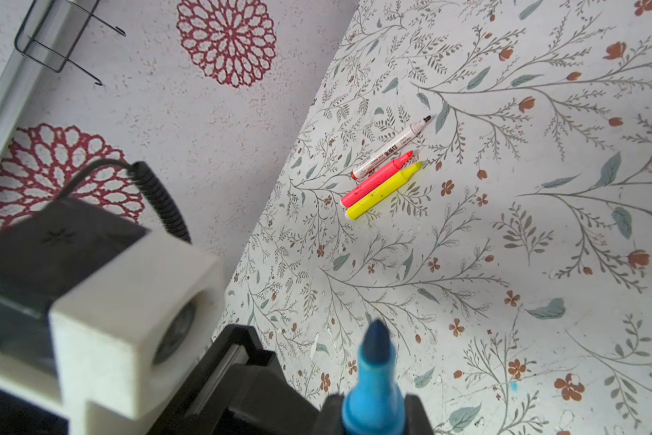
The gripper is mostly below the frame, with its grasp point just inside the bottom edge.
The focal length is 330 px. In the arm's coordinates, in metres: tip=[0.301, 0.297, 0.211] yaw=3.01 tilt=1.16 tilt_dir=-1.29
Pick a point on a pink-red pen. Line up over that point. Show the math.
Pink-red pen: pixel (377, 179)
Spot straight below the gripper: (566, 424)
Offset right in the image ≈ -0.142 m
Offset up in the image ≈ 0.257 m
Image right, in the arm's axes = (cos(yaw), sin(yaw)) = (cos(3.01), sin(3.01)) = (-0.991, 0.131)
Image up, in the arm's axes = (-sin(yaw), cos(yaw)) = (-0.131, -0.991)
Move = offset right × image right + offset up × image up = -0.142 × (-0.991, 0.131) + 0.257 × (-0.131, -0.991) = (0.107, -0.273) m
Goal = tip + move = (0.301, 0.297) + (0.107, -0.273) = (0.408, 0.024) m
Distance to move = √(0.107² + (-0.273)²) = 0.293 m
Already lined up (within 0.02 m)? 0.293 ≥ 0.02, so no
